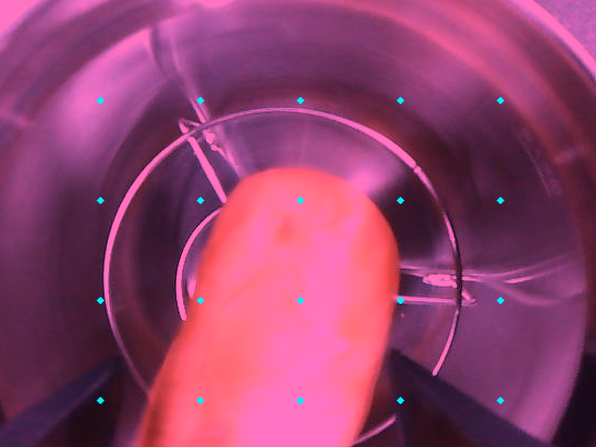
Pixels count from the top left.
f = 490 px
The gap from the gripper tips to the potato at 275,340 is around one inch.
